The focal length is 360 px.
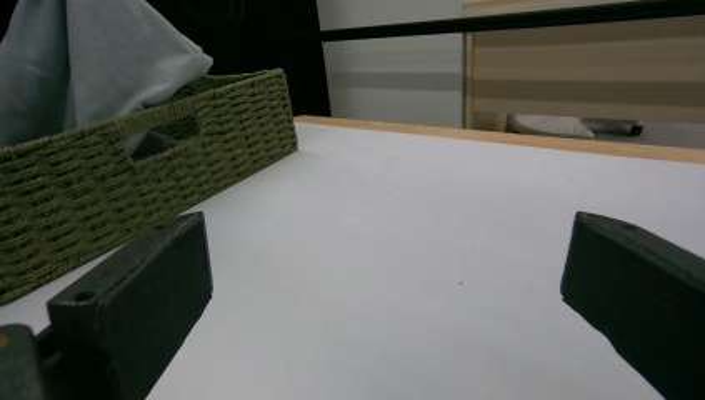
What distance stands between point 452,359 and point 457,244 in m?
0.112

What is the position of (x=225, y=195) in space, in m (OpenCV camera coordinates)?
(-0.154, -0.005, 0.442)

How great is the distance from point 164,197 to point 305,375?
0.280m

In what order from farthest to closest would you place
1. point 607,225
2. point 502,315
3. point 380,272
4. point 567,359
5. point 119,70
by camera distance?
point 119,70 > point 380,272 > point 502,315 > point 567,359 > point 607,225

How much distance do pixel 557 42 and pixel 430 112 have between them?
55.8 centimetres

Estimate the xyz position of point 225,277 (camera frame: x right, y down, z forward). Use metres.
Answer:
(-0.106, 0.065, 0.304)

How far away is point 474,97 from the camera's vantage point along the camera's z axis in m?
1.561

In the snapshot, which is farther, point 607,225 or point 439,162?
point 439,162

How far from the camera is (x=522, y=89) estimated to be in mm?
1421

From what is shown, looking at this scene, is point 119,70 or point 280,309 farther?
point 119,70

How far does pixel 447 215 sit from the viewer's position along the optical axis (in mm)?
343

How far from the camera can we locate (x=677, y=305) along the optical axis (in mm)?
66

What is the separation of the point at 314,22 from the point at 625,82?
1176mm

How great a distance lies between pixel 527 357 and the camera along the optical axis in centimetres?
20.5

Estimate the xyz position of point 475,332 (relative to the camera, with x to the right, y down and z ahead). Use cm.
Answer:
(7.7, 8.2, 22.4)

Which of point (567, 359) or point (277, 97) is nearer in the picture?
point (567, 359)

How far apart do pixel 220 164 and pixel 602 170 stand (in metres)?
0.429

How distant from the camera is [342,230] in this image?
0.343 meters

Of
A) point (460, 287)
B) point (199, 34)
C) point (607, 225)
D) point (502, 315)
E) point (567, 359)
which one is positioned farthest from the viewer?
point (199, 34)

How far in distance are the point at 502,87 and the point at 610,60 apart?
14.57 inches

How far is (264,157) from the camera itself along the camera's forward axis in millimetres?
500

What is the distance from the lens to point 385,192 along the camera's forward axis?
398 mm

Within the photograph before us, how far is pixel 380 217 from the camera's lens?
35.4 cm
